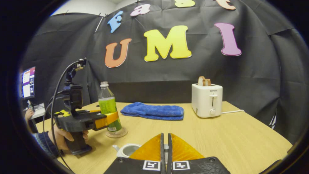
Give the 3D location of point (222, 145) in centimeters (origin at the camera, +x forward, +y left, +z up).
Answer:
(18.4, -18.6, -19.1)

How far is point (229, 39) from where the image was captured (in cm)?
45.3

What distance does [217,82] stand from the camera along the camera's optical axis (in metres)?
0.569

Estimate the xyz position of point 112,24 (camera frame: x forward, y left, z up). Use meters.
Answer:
(0.922, 0.558, 0.883)

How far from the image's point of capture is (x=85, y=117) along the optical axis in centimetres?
20.9

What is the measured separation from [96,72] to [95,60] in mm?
166

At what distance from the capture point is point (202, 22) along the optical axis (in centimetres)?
55.0

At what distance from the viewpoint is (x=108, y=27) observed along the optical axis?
93.7cm

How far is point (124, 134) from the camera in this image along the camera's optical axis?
0.313 metres

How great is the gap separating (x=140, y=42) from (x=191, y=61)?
1.497ft

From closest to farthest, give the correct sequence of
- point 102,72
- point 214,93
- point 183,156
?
point 183,156 → point 214,93 → point 102,72

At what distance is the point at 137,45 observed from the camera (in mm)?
778

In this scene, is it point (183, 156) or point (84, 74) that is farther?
point (84, 74)

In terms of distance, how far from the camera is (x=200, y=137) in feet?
0.848

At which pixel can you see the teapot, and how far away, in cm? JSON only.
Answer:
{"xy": [127, 149], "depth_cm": 17.0}

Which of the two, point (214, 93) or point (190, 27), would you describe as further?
point (190, 27)

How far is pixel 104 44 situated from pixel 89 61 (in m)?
0.281

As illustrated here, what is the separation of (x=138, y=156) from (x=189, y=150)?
55 millimetres

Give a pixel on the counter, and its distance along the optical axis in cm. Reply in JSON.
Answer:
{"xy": [231, 138], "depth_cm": 20.1}
